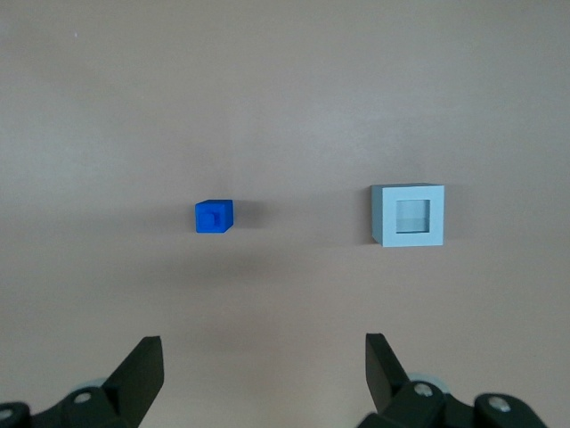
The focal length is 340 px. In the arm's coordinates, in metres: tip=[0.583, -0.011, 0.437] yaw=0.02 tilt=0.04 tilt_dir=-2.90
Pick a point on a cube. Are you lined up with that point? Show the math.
Cube: pixel (408, 216)
Spot straight below the gripper: (294, 210)
Gap right in the image ≈ 0.174 m
Gap up in the image ≈ -0.003 m
Image right, in the arm's axes = (cos(yaw), sin(yaw)) = (cos(0.02), sin(0.02)) = (1.000, 0.020)
Image up, in the arm's axes = (-sin(yaw), cos(yaw)) = (-0.020, 1.000)
Move = gap right * image right + gap up * image up = 0.174 * (1.000, 0.020) + (-0.003) * (-0.020, 1.000) = (0.174, 0.000) m
Target = tip + move = (0.583, -0.011) + (0.174, 0.000) = (0.757, -0.011) m
Distance to move = sqrt(0.174^2 + 0.000^2) = 0.174 m
Lined up (within 0.02 m)? 0.174 >= 0.02, so no
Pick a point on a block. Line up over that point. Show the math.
Block: pixel (214, 216)
Spot straight below the gripper: (294, 210)
Gap right in the image ≈ -0.122 m
Gap up in the image ≈ 0.001 m
Image right, in the arm's axes = (cos(yaw), sin(yaw)) = (cos(0.02), sin(0.02)) = (1.000, 0.020)
Image up, in the arm's axes = (-sin(yaw), cos(yaw)) = (-0.020, 1.000)
Move = gap right * image right + gap up * image up = -0.122 * (1.000, 0.020) + 0.001 * (-0.020, 1.000) = (-0.122, -0.001) m
Target = tip + move = (0.583, -0.011) + (-0.122, -0.001) = (0.461, -0.012) m
Distance to move = sqrt((-0.122)^2 + (-0.001)^2) = 0.122 m
Lined up before the move (within 0.02 m)? 0.122 >= 0.02, so no
